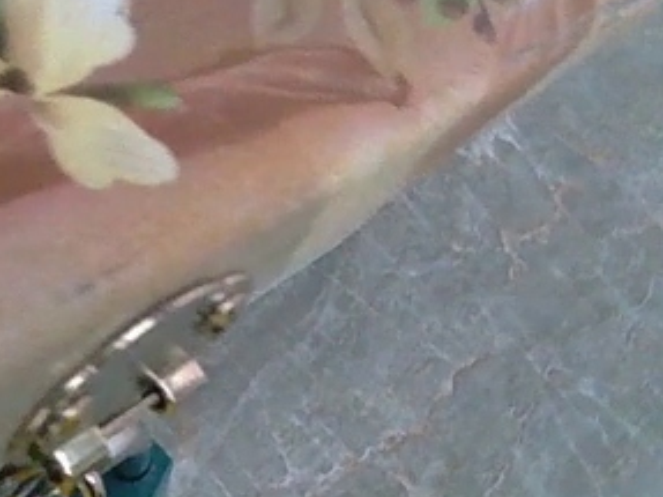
If you stretched a string from the little silver clasp @ x=149, y=352 straight to the grey table @ x=611, y=334, how long would it be? Roughly is fine.
187 millimeters
what depth is the little silver clasp @ x=149, y=352 at
Roughly is fine.
71 millimeters
please estimate depth for point x=329, y=278
Roughly is fine.
189 millimeters
